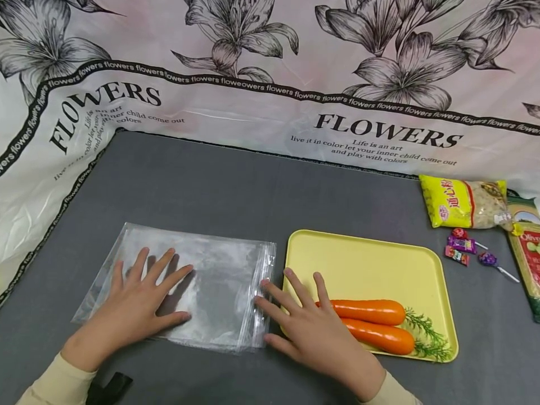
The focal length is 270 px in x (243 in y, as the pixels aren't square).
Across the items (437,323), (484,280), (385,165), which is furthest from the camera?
(385,165)

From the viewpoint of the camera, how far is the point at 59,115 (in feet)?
1.508

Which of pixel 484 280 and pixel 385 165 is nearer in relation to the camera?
pixel 484 280

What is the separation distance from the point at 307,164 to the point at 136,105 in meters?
0.411

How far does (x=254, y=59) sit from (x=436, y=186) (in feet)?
1.599

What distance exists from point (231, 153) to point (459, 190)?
1.728 ft

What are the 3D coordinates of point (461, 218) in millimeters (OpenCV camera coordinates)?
(404, 38, 581)

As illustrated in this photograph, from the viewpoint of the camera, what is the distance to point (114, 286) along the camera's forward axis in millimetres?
428

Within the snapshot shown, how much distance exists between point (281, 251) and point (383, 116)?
361 mm

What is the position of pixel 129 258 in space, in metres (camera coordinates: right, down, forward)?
(-0.257, 0.114, 0.495)

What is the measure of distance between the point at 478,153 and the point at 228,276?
0.605 meters

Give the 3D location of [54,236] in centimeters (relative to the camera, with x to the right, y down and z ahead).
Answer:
(-40.3, 7.1, 50.5)

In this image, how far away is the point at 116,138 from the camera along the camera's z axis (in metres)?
0.642

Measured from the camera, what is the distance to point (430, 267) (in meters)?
0.534

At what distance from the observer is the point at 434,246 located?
0.574 m

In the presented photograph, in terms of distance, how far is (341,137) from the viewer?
0.609m

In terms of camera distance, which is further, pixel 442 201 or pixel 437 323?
pixel 442 201

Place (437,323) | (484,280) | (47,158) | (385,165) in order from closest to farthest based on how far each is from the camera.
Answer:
(47,158), (437,323), (484,280), (385,165)

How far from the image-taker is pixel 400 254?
53.6 cm

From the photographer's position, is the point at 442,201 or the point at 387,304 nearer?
the point at 387,304

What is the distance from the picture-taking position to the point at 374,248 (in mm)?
535

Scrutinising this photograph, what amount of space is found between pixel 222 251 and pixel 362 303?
0.271m

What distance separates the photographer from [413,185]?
2.149 ft
